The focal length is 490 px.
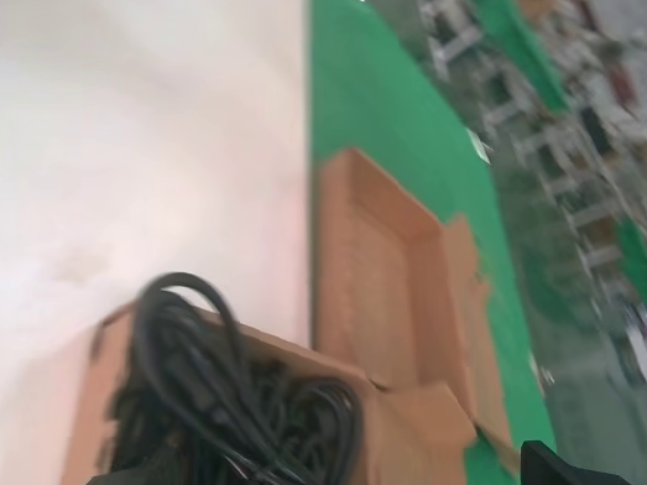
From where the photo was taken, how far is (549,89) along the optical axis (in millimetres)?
4583

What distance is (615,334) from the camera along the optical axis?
501.9 cm

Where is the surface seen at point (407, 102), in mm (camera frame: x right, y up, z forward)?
(143, 238, 833)

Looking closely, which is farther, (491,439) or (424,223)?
(424,223)

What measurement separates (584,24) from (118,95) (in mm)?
5694

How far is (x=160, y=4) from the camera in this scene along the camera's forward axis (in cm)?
41.3

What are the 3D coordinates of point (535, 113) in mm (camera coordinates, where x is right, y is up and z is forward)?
(2159, 1318, 4981)

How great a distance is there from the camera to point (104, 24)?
0.352 metres

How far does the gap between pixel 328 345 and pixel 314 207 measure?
0.155m

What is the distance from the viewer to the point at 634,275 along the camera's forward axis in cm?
508.2

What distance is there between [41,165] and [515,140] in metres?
5.278

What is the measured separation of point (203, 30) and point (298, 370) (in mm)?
325

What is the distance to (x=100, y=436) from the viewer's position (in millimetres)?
191

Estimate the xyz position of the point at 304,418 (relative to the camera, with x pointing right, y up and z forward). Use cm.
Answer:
(-1.2, -11.4, 30.8)

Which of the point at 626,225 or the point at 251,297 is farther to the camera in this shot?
the point at 626,225

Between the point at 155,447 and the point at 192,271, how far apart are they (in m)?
0.119

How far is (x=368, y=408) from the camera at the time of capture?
33.5 cm

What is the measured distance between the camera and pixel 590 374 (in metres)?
4.239

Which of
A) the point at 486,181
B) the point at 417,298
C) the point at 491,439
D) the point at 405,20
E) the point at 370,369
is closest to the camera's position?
the point at 370,369

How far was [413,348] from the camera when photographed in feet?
1.730

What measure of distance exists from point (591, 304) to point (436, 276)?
16.978 feet

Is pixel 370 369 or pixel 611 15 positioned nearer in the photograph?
pixel 370 369

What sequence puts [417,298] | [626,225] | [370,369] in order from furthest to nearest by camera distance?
[626,225] → [417,298] → [370,369]
